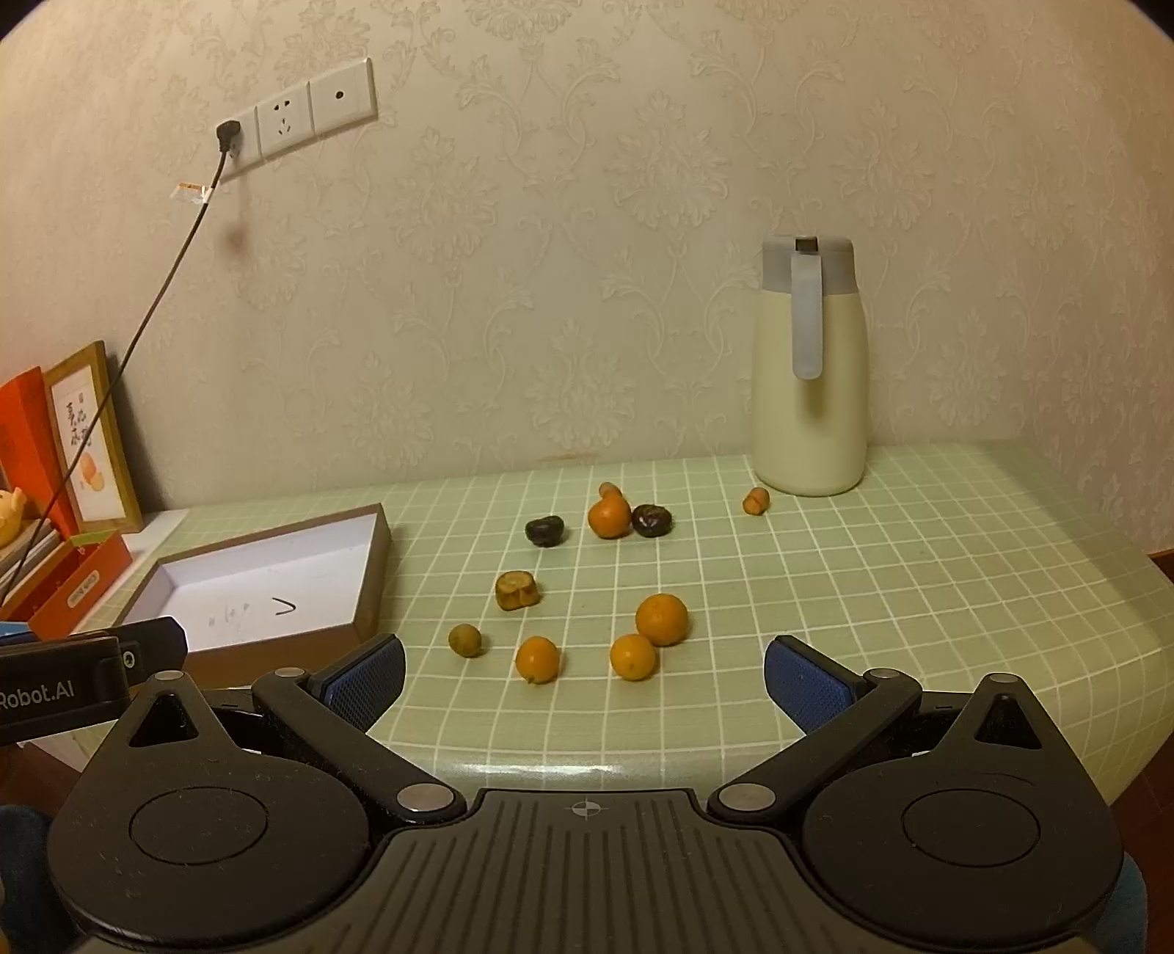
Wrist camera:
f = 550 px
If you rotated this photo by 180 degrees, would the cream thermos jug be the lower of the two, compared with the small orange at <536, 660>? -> yes
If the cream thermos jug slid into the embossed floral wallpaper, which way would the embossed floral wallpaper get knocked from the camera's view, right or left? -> left
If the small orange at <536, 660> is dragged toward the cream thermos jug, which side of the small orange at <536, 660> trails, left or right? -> left
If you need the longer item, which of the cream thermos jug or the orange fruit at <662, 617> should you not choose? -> the orange fruit
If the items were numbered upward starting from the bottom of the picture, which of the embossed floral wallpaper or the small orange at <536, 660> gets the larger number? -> the embossed floral wallpaper
